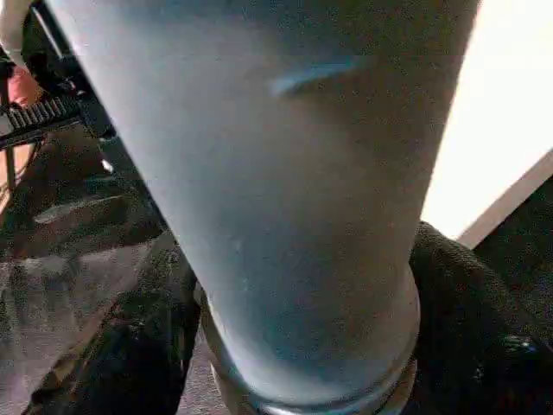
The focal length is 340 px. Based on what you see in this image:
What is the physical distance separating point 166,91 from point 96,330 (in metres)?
0.047

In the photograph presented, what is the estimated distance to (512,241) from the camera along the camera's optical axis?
0.524ft

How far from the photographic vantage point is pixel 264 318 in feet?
0.205

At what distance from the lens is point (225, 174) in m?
0.045

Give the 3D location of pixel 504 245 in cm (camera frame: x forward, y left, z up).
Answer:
(15.9, -10.7, -1.7)

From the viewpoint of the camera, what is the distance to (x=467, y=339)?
6.4cm

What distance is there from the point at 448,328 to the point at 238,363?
4.6 centimetres

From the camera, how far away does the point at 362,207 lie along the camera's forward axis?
4.8 cm

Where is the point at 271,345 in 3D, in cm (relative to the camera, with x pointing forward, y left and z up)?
(6.7, 0.1, -2.7)

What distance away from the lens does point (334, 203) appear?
0.047 m

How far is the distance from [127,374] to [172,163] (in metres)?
0.039

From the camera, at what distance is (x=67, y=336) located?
16.3cm

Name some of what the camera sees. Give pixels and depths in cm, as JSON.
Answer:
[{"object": "tube", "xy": [286, 172], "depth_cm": 4.4}]

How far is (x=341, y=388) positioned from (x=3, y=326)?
180 mm

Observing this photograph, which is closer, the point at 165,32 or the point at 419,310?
the point at 165,32

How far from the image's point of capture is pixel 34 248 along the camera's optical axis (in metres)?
0.198

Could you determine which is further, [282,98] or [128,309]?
[128,309]
